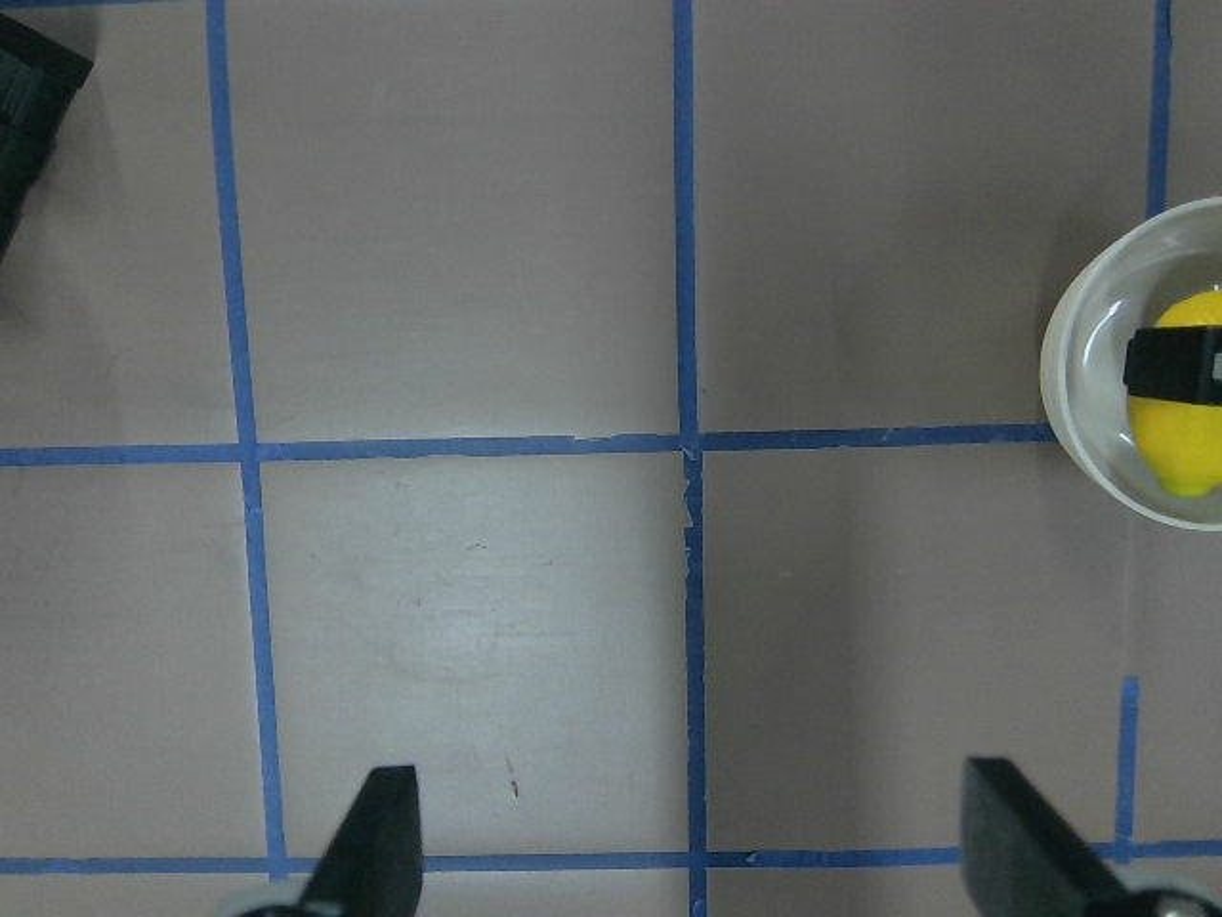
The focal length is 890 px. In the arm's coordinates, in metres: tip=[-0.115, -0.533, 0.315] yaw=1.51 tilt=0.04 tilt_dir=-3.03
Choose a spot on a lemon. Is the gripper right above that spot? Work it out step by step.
Lemon: at (1177, 434)
Going straight down, the gripper lands at: (647, 523)
Offset right in the image ≈ 0.253 m
Offset up in the image ≈ 0.046 m
Image right, in the arm's axes = (cos(yaw), sin(yaw)) = (cos(1.51), sin(1.51)) = (0.061, 0.998)
Image up, in the arm's axes = (-sin(yaw), cos(yaw)) = (-0.998, 0.061)
Move = offset right · image right + offset up · image up = 0.253 · (0.061, 0.998) + 0.046 · (-0.998, 0.061) = (-0.030, 0.255) m
Goal = tip + move = (-0.115, -0.533) + (-0.030, 0.255) = (-0.145, -0.278) m
Length of the move = √((-0.030)² + 0.255²) = 0.257 m
Lined up (within 0.02 m)? 0.257 ≥ 0.02, so no
